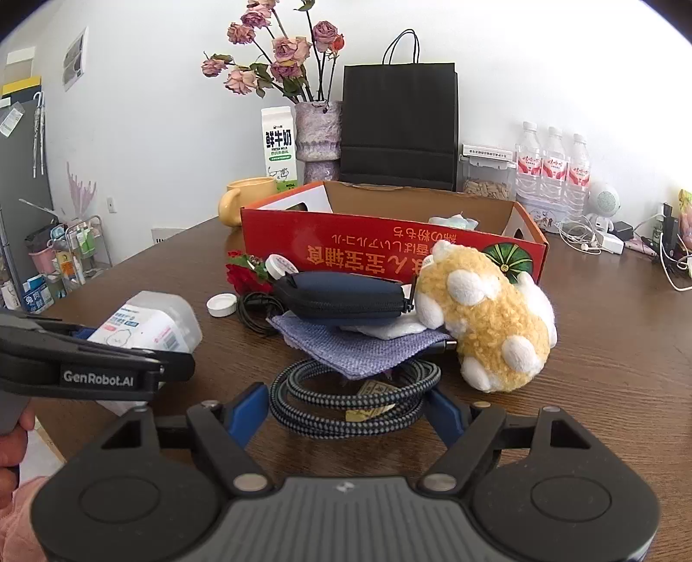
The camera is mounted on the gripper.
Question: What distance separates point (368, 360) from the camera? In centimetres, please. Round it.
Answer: 16cm

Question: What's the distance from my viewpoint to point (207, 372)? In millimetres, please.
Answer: 221mm

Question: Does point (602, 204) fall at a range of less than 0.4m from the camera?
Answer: No

